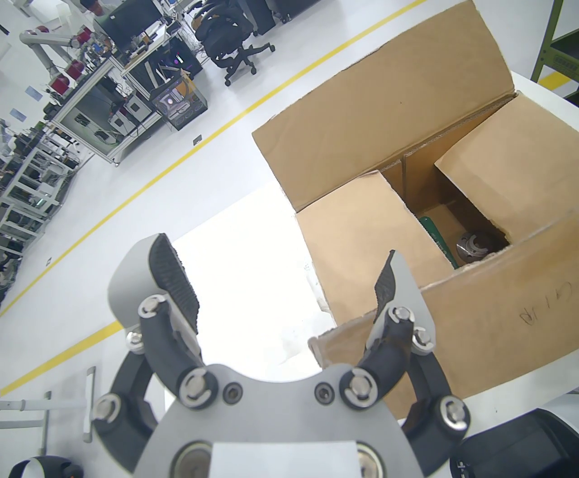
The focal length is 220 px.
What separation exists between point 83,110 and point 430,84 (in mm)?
3834

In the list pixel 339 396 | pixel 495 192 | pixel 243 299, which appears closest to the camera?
pixel 339 396

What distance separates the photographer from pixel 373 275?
0.224m

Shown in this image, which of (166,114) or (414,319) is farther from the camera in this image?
(166,114)

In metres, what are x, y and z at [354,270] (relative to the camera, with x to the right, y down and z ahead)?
(0.079, 0.032, 0.236)

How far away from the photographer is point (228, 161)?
1.844m

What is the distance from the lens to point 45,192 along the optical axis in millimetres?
3459

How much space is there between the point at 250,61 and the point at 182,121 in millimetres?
1095

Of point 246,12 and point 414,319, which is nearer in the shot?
point 414,319

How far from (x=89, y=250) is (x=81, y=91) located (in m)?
1.902

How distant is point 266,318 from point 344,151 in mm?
333

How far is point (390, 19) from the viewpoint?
1758 millimetres

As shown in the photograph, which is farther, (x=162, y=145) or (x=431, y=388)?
(x=162, y=145)

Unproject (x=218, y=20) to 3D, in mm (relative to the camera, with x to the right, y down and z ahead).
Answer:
(-714, -2460, 2243)

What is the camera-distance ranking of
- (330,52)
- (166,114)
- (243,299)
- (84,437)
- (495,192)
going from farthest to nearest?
1. (166,114)
2. (330,52)
3. (84,437)
4. (243,299)
5. (495,192)

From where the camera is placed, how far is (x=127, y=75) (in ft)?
7.583

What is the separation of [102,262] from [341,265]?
2603 millimetres

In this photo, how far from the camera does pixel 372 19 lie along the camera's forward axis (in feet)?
6.153

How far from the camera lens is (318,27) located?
2.247 meters

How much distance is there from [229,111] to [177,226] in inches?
54.41

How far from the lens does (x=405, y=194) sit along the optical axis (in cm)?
33.5

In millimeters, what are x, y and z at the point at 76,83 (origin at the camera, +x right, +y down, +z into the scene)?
(-2603, -2001, 2470)

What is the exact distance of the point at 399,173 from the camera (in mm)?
298
